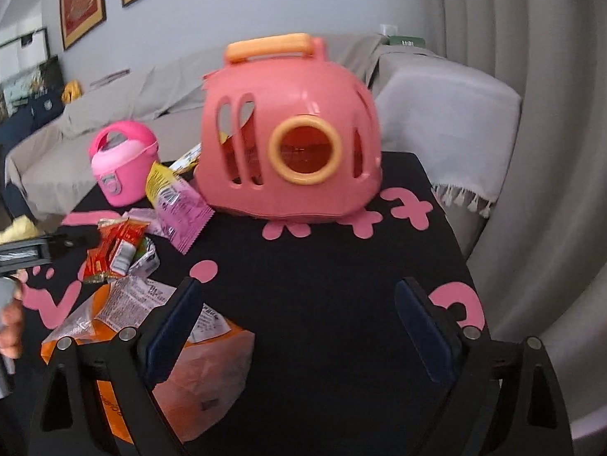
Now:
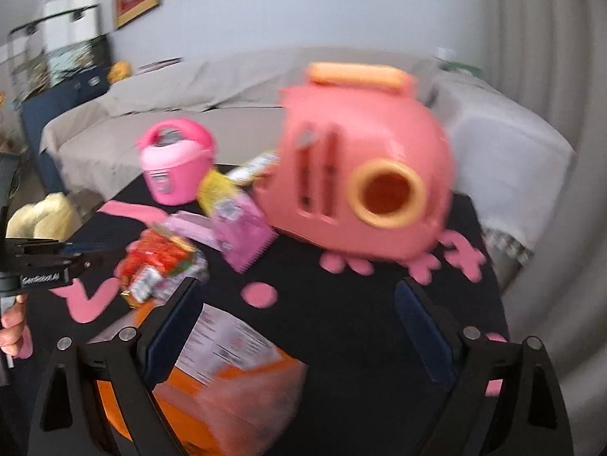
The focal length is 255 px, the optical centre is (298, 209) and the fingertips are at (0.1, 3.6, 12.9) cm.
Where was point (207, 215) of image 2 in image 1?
[153, 206]
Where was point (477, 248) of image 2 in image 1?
[425, 200]
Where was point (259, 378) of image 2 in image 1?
[206, 349]
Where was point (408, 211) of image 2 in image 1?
[330, 163]
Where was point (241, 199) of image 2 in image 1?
[180, 184]
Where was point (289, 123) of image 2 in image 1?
[210, 102]
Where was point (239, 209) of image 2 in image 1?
[178, 193]
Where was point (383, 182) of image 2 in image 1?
[301, 139]
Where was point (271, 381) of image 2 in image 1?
[218, 352]
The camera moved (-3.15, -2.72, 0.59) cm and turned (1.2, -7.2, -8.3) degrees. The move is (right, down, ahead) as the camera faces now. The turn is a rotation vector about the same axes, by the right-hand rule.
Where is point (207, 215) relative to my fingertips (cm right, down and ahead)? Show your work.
Match in image 1: (153, 206)
Lens distortion: too large to triangulate
Estimated depth ~ 32.0 cm
Right of the camera ~ -12.0 cm
Down from the camera ~ 0.8 cm
From the fingertips = (right, down, depth) - fingertips = (-12.0, 0.8, 32.0) - (0.1, 3.6, 12.9) = (-12.1, -2.8, 19.1) cm
If I closed now, would that point be between the fingertips? no
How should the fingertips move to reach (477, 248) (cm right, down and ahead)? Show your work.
Match in image 1: (425, 200)
Lens distortion: too large to triangulate
Estimated depth ~ 24.2 cm
Right of the camera ~ 20.9 cm
Down from the camera ~ 4.6 cm
From the fingertips = (right, down, depth) - fingertips = (20.9, 4.6, 24.2) - (0.1, 3.6, 12.9) = (20.8, 1.0, 11.3) cm
If I closed now, would that point be between the fingertips? no
